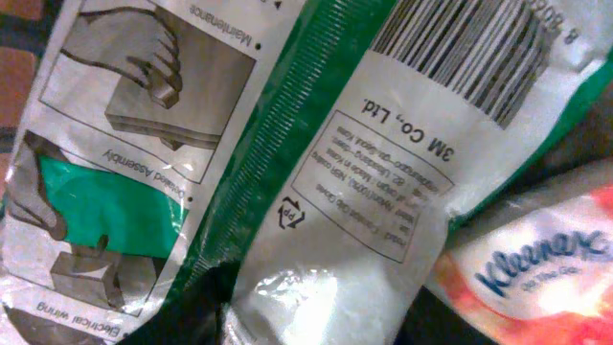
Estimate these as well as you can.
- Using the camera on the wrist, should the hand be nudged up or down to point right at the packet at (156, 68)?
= up
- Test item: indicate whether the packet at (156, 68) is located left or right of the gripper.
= left
